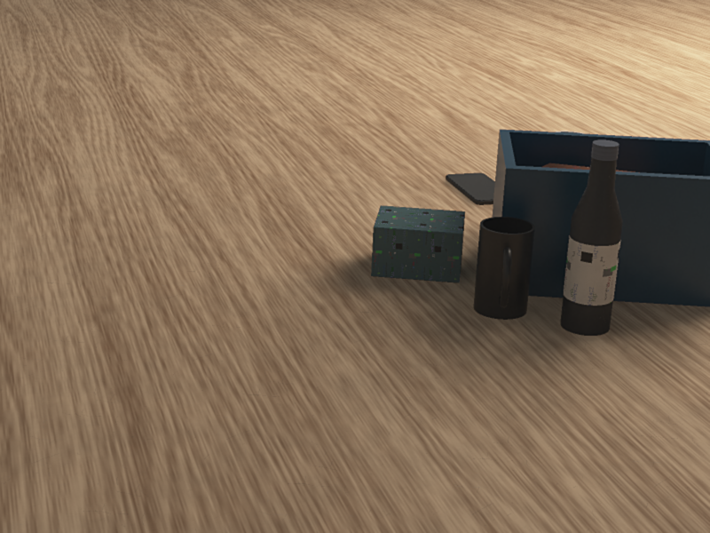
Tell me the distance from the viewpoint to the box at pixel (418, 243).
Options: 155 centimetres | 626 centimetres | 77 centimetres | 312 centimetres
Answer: 155 centimetres
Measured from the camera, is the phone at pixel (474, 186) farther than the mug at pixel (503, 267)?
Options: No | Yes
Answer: Yes
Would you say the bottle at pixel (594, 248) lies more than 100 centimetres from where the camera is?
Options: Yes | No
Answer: Yes
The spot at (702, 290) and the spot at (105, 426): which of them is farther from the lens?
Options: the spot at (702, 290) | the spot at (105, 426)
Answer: the spot at (702, 290)
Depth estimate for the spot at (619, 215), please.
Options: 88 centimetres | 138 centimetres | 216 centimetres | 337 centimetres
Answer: 138 centimetres
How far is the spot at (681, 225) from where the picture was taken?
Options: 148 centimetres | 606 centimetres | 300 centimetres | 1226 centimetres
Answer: 148 centimetres
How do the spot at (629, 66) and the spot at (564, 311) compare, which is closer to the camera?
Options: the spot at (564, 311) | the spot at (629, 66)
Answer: the spot at (564, 311)
